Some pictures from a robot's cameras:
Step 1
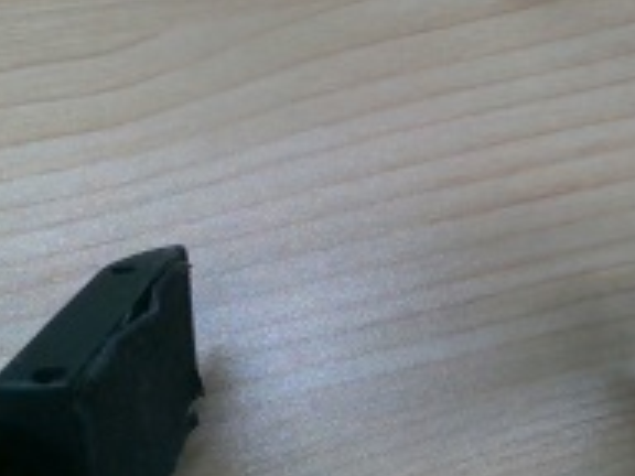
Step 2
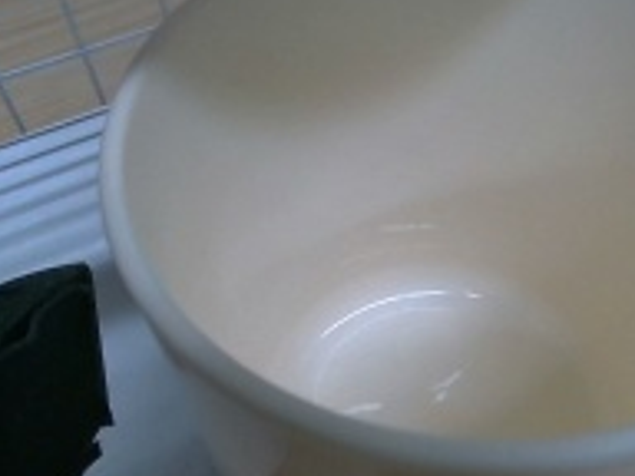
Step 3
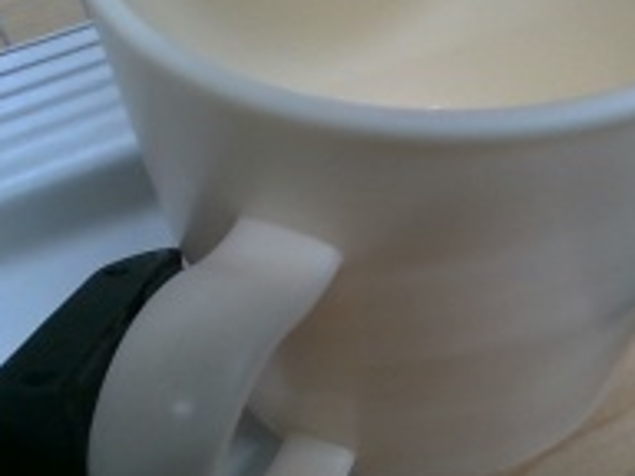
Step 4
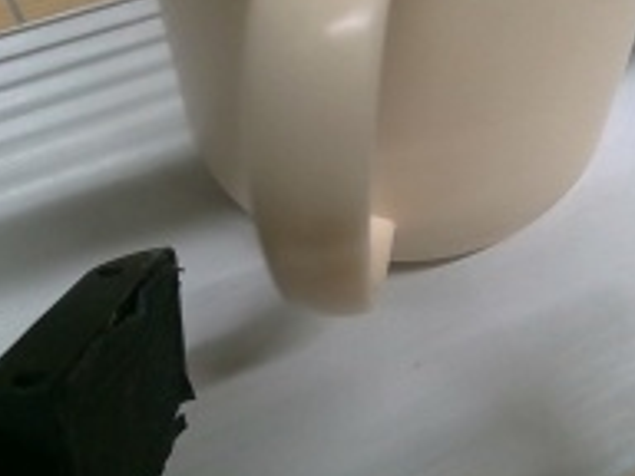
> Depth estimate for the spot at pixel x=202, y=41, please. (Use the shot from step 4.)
0.107 meters
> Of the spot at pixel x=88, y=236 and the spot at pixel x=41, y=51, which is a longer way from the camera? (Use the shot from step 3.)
The spot at pixel x=41, y=51
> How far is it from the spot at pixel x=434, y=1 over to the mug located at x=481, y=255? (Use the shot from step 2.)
0.058 meters
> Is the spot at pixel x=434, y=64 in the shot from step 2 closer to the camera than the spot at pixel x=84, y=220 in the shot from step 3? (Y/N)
Y
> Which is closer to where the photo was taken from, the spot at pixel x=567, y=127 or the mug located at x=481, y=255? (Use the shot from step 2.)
The spot at pixel x=567, y=127
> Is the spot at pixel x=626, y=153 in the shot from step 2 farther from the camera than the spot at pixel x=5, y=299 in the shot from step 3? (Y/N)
N
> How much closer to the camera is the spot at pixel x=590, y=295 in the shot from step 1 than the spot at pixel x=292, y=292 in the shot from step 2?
0.025 meters
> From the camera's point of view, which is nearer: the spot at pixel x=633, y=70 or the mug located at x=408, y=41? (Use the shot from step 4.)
The mug located at x=408, y=41
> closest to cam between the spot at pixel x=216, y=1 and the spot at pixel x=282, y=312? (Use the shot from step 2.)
The spot at pixel x=216, y=1
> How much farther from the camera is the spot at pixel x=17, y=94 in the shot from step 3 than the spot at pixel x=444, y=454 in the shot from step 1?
0.099 meters
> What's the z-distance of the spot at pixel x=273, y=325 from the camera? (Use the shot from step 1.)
0.112 meters
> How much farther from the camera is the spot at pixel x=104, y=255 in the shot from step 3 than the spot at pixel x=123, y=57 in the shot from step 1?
0.024 meters
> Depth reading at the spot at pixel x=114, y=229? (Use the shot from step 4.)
0.146 meters
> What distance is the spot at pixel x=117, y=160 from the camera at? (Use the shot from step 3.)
0.182 meters
